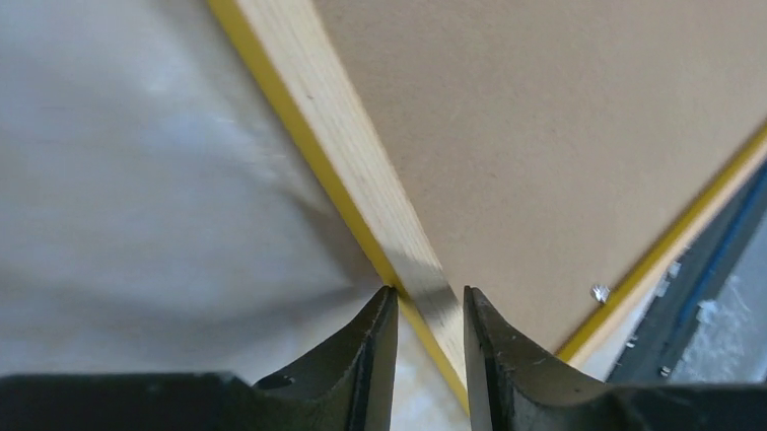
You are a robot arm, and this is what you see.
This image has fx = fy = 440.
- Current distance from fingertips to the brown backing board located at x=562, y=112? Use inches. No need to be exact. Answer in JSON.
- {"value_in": 4}
